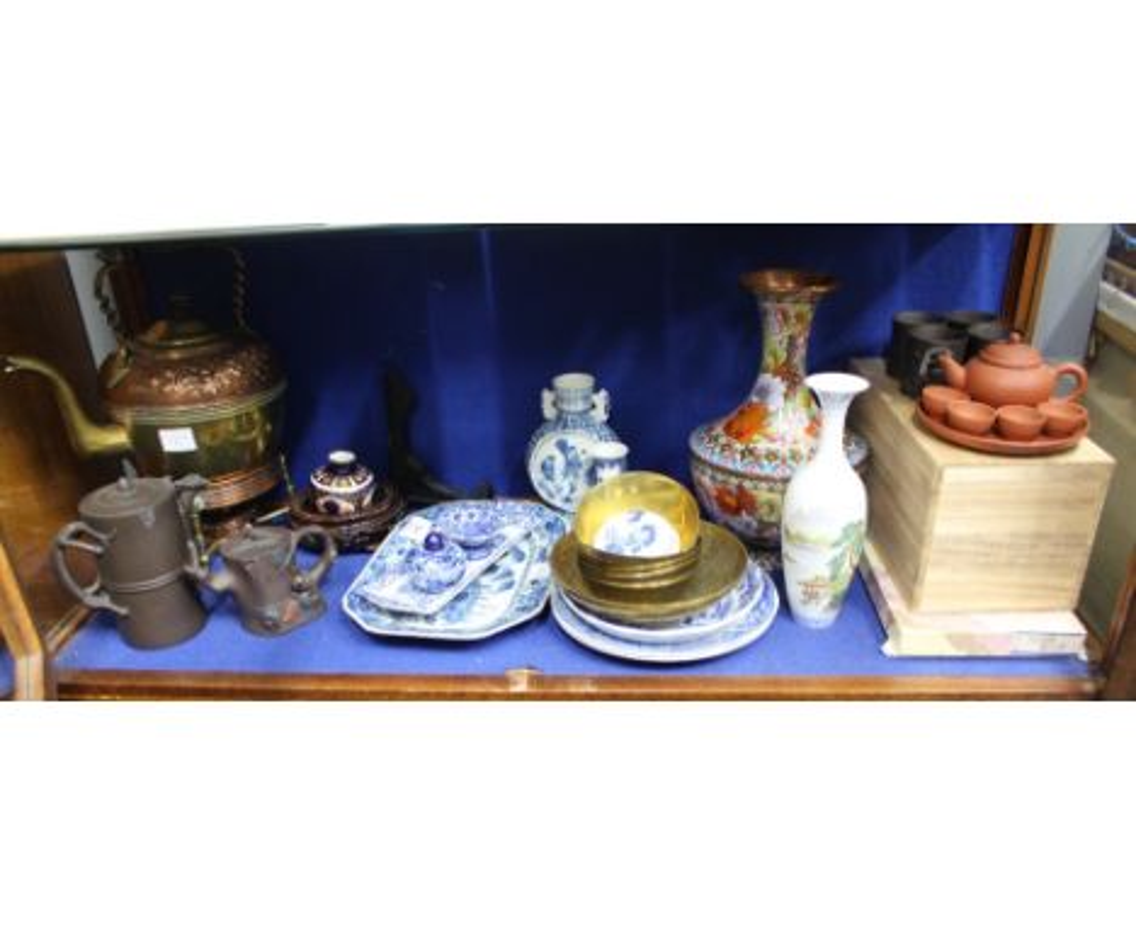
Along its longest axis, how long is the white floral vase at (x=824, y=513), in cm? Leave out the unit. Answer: 24.6
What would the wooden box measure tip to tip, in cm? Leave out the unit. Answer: 26.4
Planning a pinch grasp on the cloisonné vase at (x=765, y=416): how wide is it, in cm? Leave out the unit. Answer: 17.7
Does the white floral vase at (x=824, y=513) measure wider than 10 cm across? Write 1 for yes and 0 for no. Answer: 0
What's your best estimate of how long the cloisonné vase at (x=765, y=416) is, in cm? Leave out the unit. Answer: 28.6
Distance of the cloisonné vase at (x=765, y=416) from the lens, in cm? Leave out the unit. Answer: 117.6
